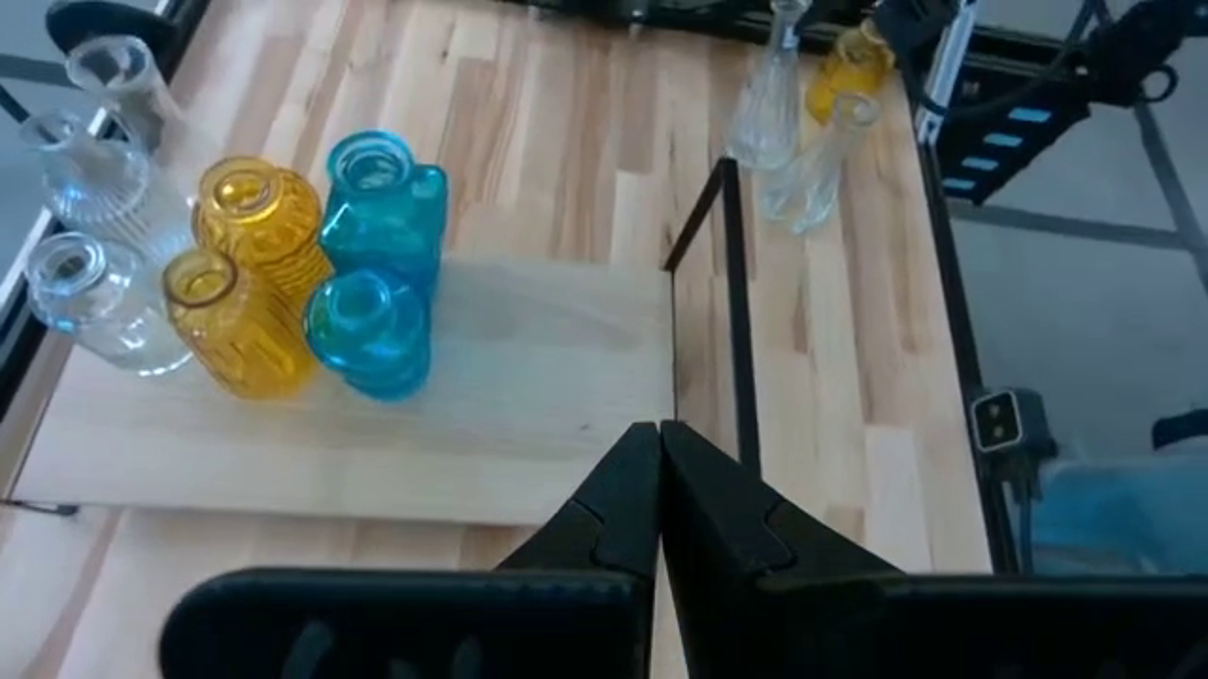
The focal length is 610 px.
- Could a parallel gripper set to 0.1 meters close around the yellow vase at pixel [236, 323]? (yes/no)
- Yes.
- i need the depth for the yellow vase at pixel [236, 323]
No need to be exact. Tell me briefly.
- Its depth is about 0.33 meters.
